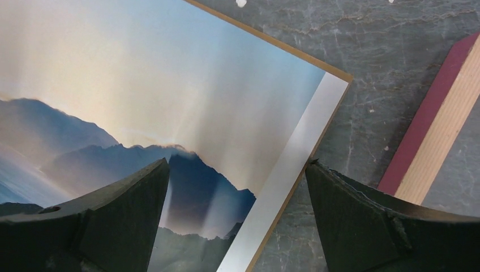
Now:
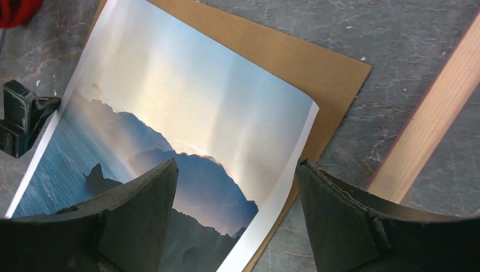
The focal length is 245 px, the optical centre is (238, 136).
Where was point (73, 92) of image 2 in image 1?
out of view
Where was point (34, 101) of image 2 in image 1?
out of view
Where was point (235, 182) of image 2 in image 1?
moved
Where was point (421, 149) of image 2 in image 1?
hidden
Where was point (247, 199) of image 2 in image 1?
moved
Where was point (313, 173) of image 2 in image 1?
on the gripper
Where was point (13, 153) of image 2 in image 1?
out of view
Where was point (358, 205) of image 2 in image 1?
on the gripper
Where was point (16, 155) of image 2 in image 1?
out of view
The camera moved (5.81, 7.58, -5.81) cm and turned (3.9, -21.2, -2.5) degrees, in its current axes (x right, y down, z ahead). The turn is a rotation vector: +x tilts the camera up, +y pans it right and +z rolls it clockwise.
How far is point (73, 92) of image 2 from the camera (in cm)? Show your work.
Same point in image 1: out of view, so can't triangulate
Depth ≈ 30.2 cm
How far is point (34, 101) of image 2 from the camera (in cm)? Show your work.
Same point in image 1: out of view, so can't triangulate
Depth ≈ 21.1 cm
